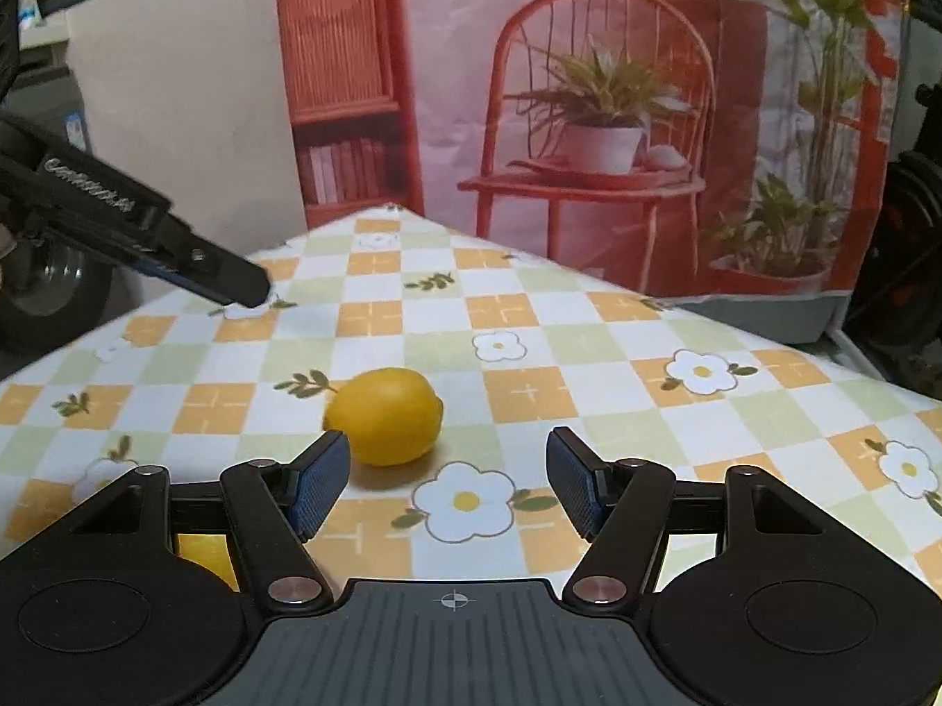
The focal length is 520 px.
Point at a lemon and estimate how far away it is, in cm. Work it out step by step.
Pixel: (389, 412)
Edge pixels: (352, 379), (424, 454)
Size in pixels = √((424 - 352)² + (454 - 379)²) = 104 px
Physical size ≈ 5.7 cm
Depth = focal length · physical size / size in pixels = 520 · 5.7 / 104 = 28.5 cm
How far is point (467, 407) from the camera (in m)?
0.333
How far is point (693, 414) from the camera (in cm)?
31.1
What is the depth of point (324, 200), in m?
0.861
